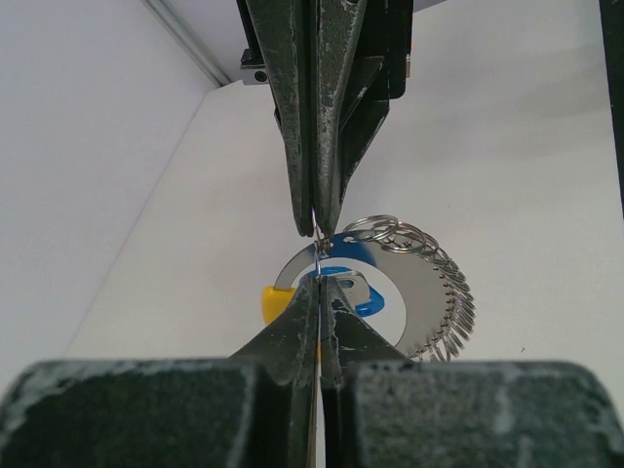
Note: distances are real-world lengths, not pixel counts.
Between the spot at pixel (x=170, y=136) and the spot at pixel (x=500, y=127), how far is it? The 3D distance between the spot at pixel (x=500, y=127) and the spot at pixel (x=170, y=136) comes to 62.0 cm.
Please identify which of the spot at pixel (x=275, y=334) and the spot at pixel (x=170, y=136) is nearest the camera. Between the spot at pixel (x=275, y=334) and the spot at pixel (x=170, y=136), the one closer to the camera is the spot at pixel (x=275, y=334).
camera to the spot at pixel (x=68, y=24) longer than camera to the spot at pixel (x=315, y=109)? Yes
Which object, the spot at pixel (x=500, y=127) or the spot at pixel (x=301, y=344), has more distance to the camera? Between the spot at pixel (x=500, y=127) and the spot at pixel (x=301, y=344), the greater distance from the camera belongs to the spot at pixel (x=500, y=127).
